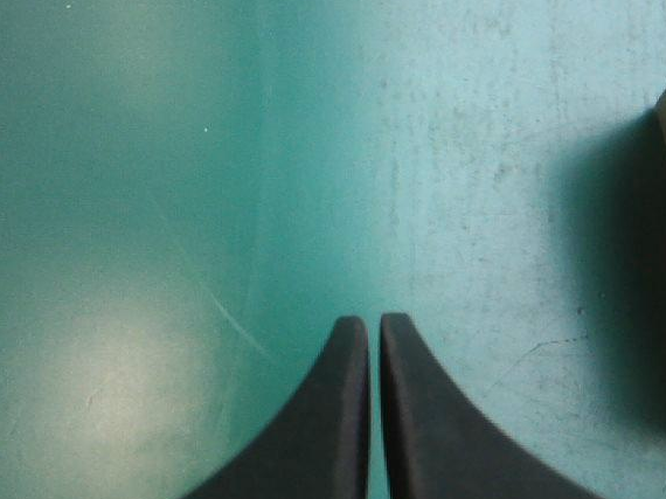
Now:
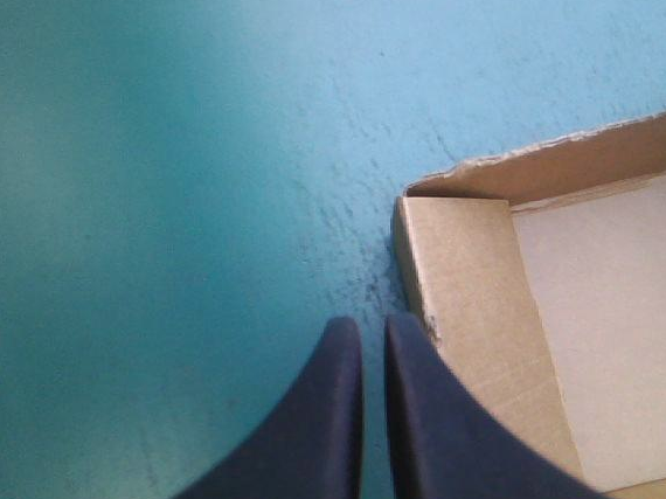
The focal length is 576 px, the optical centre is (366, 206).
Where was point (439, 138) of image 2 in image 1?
out of view
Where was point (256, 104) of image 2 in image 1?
out of view
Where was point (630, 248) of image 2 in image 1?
out of view
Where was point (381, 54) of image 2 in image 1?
out of view
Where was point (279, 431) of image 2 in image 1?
on the gripper
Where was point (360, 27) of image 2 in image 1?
out of view
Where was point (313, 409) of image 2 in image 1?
on the gripper
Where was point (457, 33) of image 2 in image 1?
out of view
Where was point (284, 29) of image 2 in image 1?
out of view
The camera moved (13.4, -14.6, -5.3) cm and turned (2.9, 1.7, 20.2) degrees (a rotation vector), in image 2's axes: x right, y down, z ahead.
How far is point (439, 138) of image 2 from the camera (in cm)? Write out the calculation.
Same point in image 1: out of view, so can't triangulate
Depth by eye ≈ 38.1 cm
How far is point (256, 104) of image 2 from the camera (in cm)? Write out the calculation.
Same point in image 1: out of view, so can't triangulate
Depth by eye ≈ 38.9 cm
